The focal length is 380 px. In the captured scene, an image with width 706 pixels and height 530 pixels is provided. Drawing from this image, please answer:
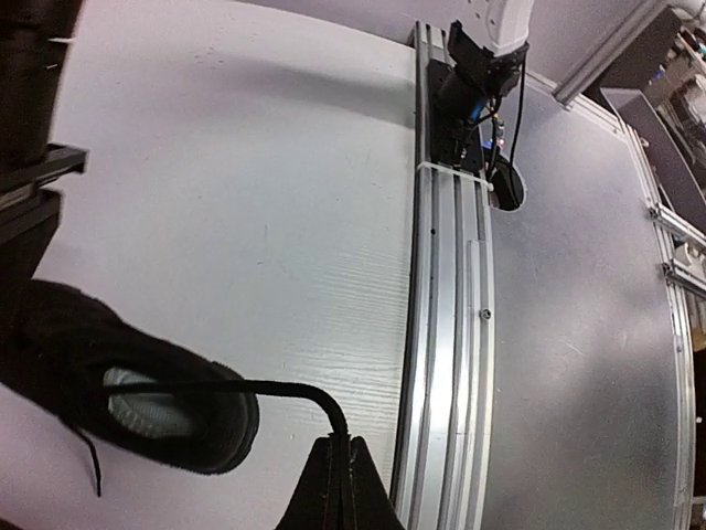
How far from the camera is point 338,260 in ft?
1.183

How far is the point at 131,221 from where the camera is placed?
31.7 cm

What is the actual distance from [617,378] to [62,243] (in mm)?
666

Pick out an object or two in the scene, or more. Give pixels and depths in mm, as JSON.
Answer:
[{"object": "black low-top sneaker", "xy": [61, 338], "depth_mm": 190}, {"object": "metal rail", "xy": [442, 332], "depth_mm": 349}]

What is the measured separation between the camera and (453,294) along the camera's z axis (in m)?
0.369

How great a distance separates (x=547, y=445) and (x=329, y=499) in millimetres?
384

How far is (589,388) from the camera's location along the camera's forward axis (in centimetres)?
37.6

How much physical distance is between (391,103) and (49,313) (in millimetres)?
445

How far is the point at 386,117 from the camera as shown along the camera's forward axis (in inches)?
17.79

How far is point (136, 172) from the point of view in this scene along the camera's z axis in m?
0.335

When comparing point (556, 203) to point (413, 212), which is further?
point (556, 203)

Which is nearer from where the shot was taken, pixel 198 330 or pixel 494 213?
pixel 198 330

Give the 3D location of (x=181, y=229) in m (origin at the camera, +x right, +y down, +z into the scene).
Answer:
(-0.151, -0.027, 0.329)

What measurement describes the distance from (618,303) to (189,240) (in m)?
0.558

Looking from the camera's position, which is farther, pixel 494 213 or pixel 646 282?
pixel 646 282

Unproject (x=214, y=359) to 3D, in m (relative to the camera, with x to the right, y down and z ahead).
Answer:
(-0.108, 0.085, 0.296)

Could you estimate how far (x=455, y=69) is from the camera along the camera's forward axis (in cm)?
40.8

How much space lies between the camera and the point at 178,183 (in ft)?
1.128
